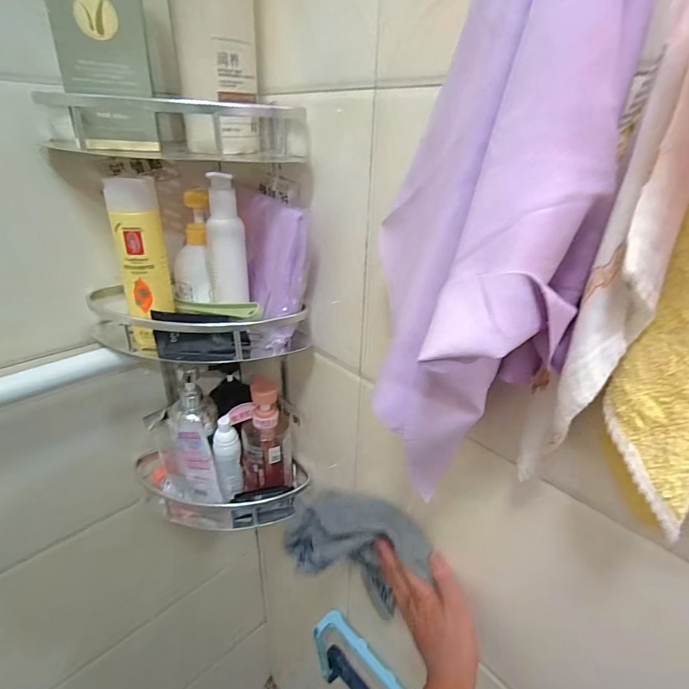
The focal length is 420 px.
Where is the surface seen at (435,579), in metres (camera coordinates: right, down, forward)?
(0.104, 0.269, 0.475)

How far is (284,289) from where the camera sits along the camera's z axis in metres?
0.481

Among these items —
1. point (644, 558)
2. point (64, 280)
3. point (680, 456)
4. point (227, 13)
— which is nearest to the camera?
point (680, 456)

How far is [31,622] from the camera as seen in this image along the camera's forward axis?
2.197 feet

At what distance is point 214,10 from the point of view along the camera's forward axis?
1.263ft

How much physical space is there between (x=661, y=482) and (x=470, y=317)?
5.16 inches

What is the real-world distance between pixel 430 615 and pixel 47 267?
25.47 inches

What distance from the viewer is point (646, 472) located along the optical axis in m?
0.224

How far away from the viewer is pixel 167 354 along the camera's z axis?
0.492 metres

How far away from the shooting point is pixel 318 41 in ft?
1.363

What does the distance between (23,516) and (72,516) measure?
0.201 meters

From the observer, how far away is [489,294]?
219mm

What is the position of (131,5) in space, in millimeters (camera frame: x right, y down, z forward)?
(-195, -310, 380)

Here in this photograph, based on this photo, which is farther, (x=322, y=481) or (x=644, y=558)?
(x=322, y=481)

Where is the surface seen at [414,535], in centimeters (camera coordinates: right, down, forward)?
(8.4, 23.0, 50.0)

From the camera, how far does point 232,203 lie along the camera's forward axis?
18.71 inches

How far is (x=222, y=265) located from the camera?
50.4cm

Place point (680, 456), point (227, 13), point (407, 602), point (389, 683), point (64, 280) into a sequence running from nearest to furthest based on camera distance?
point (680, 456) < point (227, 13) < point (407, 602) < point (64, 280) < point (389, 683)

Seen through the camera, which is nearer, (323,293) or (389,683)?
(323,293)

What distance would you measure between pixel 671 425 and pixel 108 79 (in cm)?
51.6

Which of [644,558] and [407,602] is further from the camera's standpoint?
[407,602]

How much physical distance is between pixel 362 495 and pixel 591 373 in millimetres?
395

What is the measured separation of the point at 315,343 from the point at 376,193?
0.216m
